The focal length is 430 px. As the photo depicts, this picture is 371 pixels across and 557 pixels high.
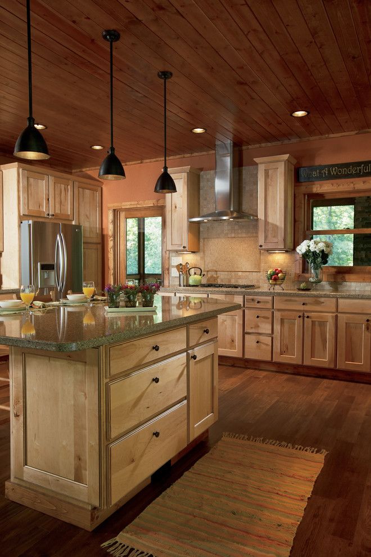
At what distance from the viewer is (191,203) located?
19.1 ft

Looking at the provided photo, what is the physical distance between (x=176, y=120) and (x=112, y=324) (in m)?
3.24

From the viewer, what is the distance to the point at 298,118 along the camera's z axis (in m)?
4.64

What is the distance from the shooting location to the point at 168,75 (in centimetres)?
356

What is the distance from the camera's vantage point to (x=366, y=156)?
4.98m

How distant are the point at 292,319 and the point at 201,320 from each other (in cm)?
226

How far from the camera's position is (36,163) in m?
6.51

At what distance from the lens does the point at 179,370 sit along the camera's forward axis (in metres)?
2.56

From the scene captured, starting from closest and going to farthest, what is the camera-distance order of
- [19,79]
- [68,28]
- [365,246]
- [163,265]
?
[68,28], [19,79], [365,246], [163,265]

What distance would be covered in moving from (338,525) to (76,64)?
357 centimetres

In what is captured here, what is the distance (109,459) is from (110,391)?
31 centimetres

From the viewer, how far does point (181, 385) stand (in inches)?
102

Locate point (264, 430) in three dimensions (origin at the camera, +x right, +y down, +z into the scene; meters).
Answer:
(0.59, 1.13, 3.19)

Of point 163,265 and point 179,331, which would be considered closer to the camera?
point 179,331

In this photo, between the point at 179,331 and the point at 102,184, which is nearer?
the point at 179,331

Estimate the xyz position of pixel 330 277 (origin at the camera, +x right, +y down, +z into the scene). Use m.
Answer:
(1.77, -0.02, 5.24)

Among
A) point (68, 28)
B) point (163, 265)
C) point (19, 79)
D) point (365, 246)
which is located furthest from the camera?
point (163, 265)

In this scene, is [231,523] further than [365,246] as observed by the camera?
No

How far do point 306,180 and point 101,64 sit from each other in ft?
9.53

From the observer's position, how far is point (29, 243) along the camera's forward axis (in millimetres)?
5516

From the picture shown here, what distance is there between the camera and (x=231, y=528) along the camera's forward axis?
198cm

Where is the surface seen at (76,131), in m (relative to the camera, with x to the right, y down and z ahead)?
(-1.31, -1.75, 5.12)

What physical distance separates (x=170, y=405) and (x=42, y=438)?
71 cm
